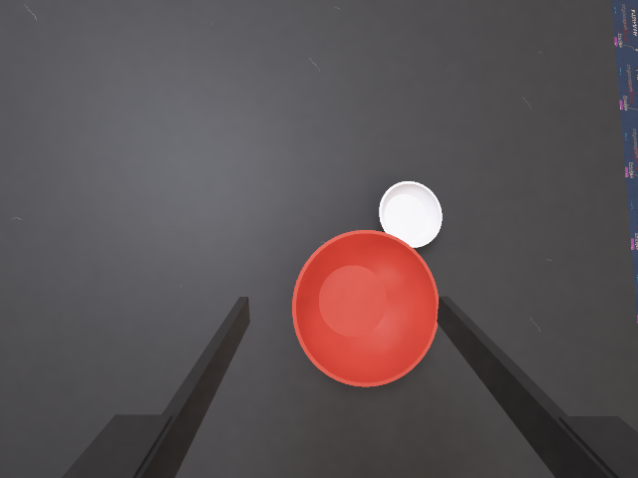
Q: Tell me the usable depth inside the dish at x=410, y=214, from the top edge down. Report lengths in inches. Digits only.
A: 0.5
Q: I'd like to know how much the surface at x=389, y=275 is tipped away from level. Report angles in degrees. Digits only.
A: 44
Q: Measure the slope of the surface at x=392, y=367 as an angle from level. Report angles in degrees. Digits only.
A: 77
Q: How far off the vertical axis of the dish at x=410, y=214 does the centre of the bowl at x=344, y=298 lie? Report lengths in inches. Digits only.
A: 4.1
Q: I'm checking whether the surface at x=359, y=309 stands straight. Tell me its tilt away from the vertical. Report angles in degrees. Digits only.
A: 90
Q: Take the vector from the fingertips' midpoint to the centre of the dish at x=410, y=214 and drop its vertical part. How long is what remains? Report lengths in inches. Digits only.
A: 5.1
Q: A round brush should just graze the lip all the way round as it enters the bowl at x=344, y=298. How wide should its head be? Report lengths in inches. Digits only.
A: 4.8
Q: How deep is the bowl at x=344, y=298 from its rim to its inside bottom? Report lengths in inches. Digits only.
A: 1.8
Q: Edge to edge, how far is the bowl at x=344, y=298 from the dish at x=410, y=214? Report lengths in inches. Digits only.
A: 0.6
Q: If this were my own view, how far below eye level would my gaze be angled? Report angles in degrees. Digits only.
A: 78
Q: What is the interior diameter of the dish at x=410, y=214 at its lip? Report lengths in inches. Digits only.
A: 2.5
